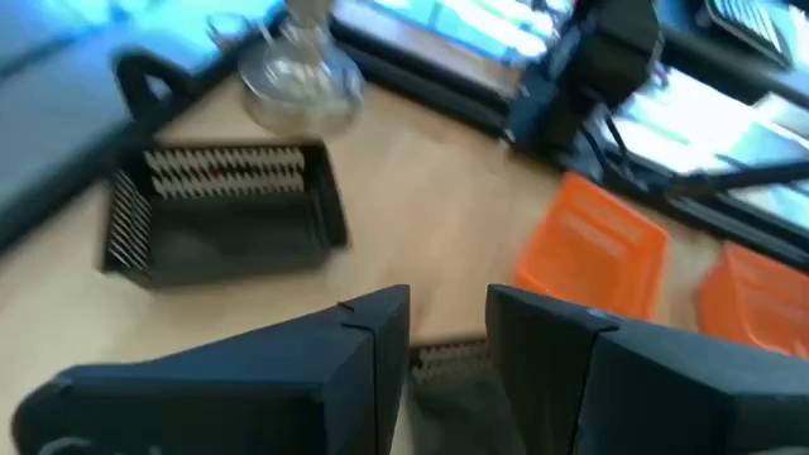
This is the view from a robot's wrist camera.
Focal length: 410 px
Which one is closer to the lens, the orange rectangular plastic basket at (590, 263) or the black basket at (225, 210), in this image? the black basket
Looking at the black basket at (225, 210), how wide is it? 0.116 meters
